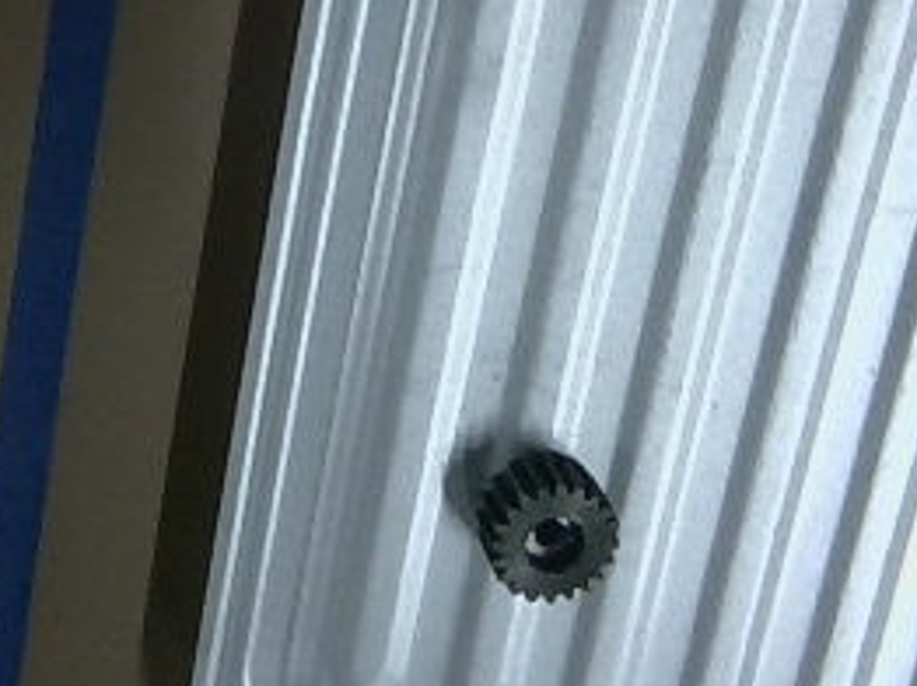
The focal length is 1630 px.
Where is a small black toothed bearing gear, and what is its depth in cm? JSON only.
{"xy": [544, 509], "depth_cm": 25.3}
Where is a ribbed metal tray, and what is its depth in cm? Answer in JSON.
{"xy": [873, 78], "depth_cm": 24.9}
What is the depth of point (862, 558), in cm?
27.0
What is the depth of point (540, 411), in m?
0.26
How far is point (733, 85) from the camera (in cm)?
24.9
